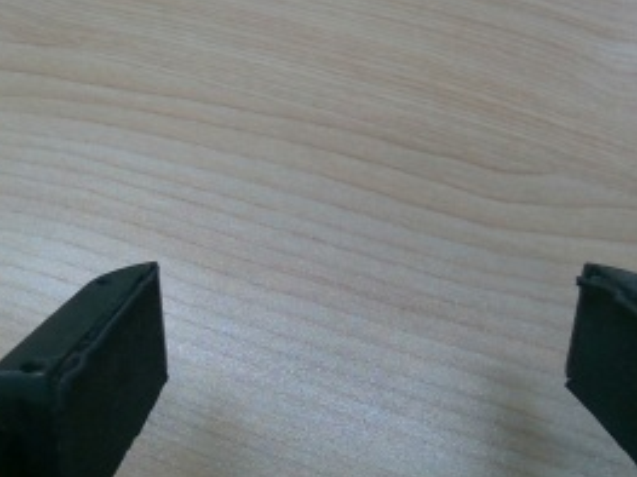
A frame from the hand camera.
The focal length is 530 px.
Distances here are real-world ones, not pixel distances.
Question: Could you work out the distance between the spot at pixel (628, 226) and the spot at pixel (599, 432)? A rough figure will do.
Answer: Around 0.06 metres.

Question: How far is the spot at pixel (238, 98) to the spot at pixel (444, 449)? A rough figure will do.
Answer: Around 0.12 metres.

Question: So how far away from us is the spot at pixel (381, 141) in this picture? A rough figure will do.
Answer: Around 0.15 metres.

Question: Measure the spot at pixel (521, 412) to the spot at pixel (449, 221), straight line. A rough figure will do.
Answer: Around 0.05 metres.

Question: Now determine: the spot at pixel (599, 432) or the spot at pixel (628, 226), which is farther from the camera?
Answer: The spot at pixel (628, 226).

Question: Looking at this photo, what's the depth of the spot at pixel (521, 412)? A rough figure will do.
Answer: Around 0.11 metres.

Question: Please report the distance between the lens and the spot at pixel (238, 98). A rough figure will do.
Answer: Around 0.16 metres.

